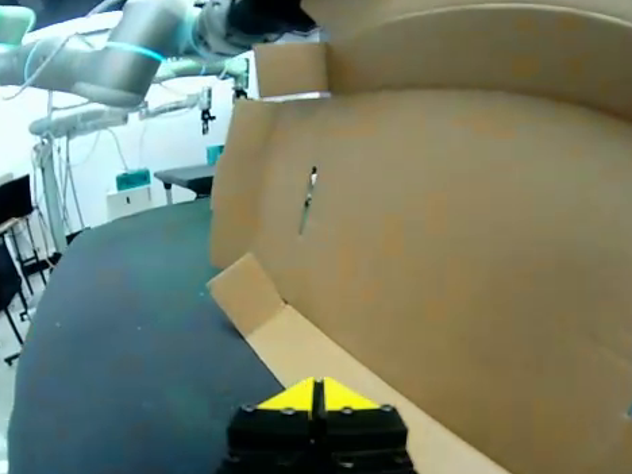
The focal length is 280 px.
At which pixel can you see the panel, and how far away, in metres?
(471,232), 0.098 metres

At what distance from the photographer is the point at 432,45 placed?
0.10m

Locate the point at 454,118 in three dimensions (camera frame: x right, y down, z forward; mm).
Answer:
(57, -51, 101)

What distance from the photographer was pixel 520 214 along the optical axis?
0.267 ft

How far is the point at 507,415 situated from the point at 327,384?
79 mm

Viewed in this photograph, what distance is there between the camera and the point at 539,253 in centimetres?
7.5

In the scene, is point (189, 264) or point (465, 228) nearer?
point (465, 228)

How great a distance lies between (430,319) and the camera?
0.368ft

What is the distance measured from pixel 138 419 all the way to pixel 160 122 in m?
2.83

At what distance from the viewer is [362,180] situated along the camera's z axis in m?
0.14

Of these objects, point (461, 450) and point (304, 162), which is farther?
point (304, 162)

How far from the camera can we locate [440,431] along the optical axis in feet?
0.33

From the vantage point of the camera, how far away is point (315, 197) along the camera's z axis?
17.2 centimetres

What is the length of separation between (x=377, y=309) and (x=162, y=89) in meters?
2.42

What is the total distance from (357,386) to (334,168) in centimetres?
12.1

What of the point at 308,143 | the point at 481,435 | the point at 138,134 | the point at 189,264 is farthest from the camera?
the point at 138,134

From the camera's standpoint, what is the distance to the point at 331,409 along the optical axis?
0.08 meters

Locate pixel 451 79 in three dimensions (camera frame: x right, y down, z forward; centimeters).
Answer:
(5.6, -6.8, 9.6)
